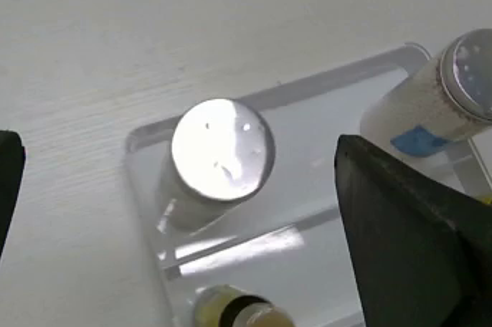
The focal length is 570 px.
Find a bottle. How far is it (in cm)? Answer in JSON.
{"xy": [482, 81], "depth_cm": 33.8}
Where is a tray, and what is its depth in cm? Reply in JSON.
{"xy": [278, 248], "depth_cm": 43.8}
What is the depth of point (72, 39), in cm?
48.0
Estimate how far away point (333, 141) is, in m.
0.474
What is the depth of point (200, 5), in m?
0.505
